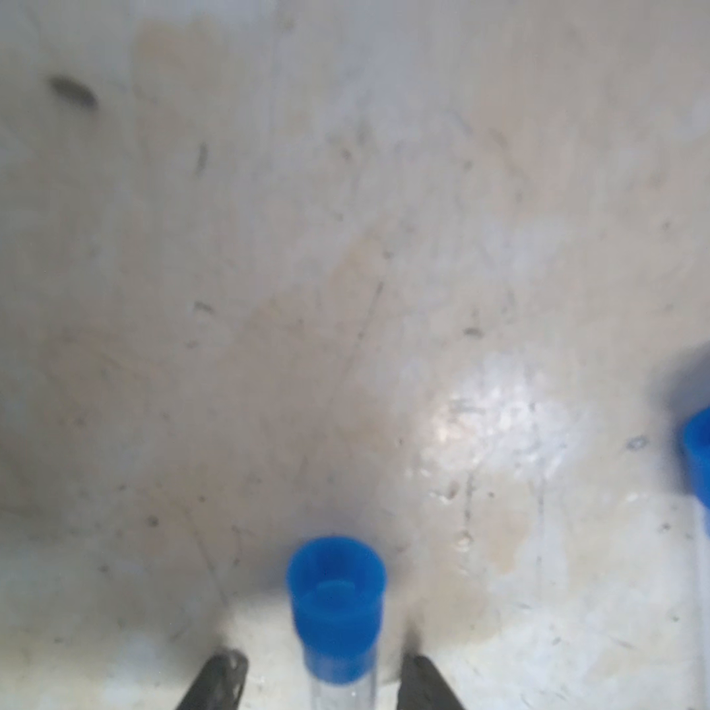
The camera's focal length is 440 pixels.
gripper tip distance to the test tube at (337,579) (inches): 1.2
